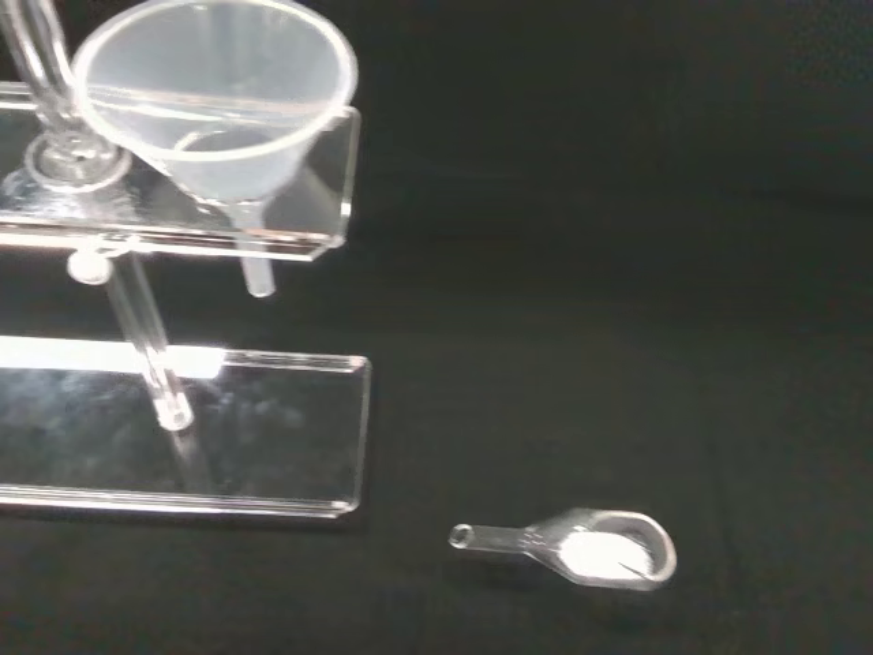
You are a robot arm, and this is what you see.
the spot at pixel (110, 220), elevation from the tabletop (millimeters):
183
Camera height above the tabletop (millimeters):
390
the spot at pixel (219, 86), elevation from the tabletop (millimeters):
202
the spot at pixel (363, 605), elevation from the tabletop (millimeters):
0
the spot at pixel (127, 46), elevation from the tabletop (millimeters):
221
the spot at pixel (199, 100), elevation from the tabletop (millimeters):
199
